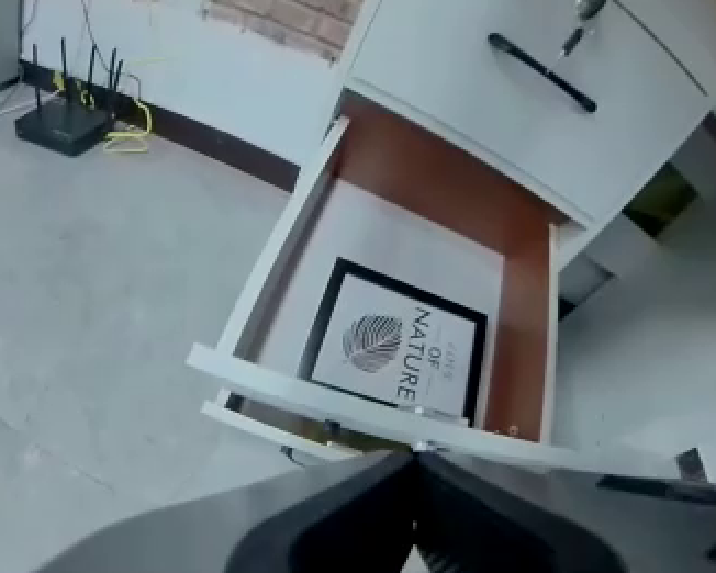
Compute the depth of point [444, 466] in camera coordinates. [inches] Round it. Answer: 4 inches
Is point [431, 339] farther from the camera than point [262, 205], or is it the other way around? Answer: Point [262, 205]
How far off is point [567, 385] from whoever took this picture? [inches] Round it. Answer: 32 inches
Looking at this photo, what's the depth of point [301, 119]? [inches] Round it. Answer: 31 inches
